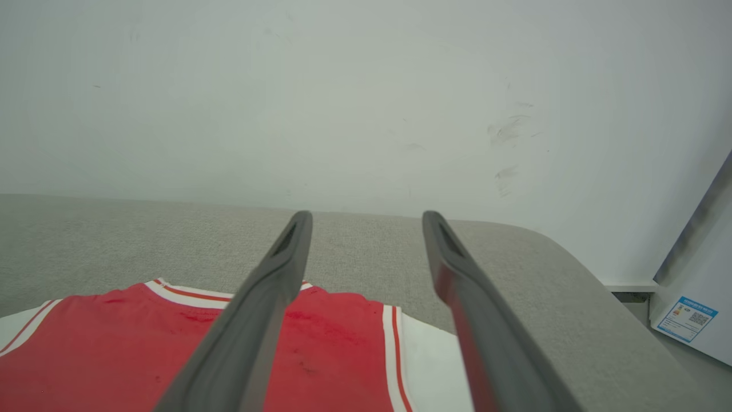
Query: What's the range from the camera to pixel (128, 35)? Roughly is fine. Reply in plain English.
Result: Pixel (128, 35) appears at a camera distance of 50 cm.
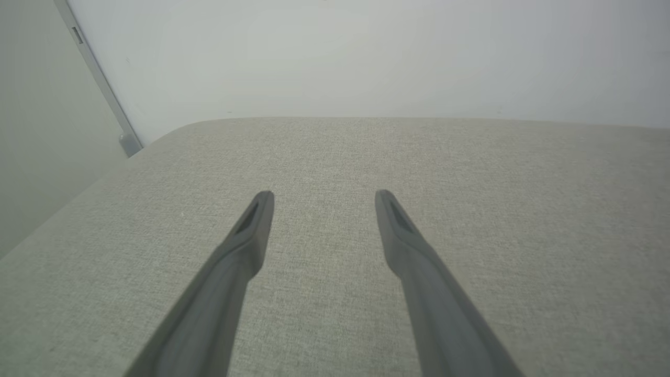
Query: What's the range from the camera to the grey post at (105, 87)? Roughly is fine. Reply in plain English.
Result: The grey post at (105, 87) appears at a camera distance of 67 cm.
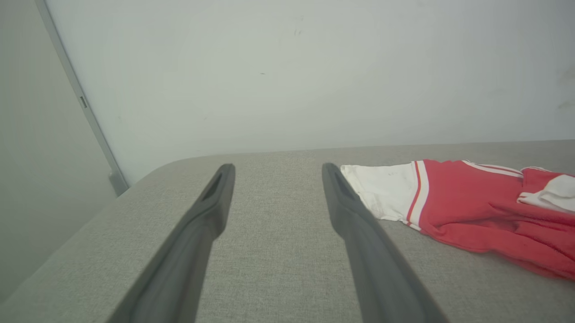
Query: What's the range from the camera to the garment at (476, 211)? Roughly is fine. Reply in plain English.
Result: The garment at (476, 211) appears at a camera distance of 24 cm.
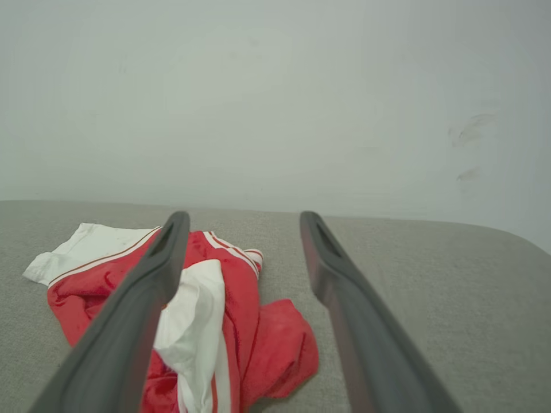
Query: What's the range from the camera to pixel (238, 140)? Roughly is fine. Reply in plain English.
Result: Pixel (238, 140) appears at a camera distance of 64 cm.
